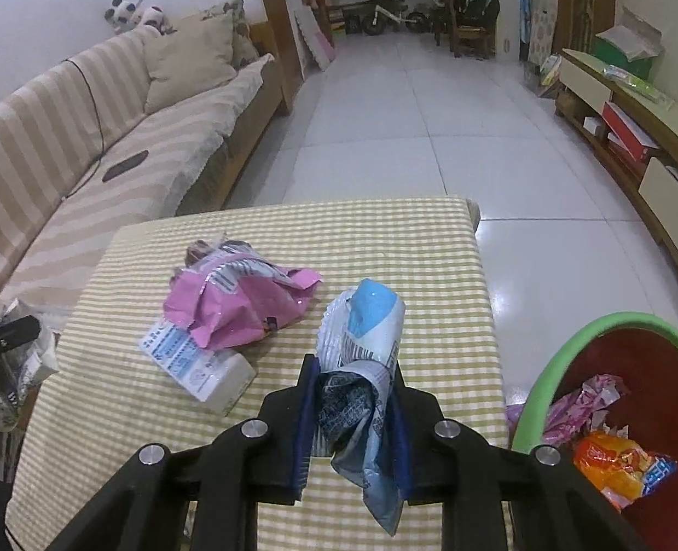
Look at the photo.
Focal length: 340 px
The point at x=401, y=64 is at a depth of 221 cm.
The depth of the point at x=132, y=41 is 107 cm.
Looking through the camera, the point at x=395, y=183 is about 117 cm away.
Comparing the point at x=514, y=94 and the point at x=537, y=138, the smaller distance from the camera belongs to the point at x=537, y=138.
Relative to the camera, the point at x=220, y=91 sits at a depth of 113 cm.
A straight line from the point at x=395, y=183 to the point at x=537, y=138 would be 79 cm long.
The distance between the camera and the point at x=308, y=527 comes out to 19 cm.
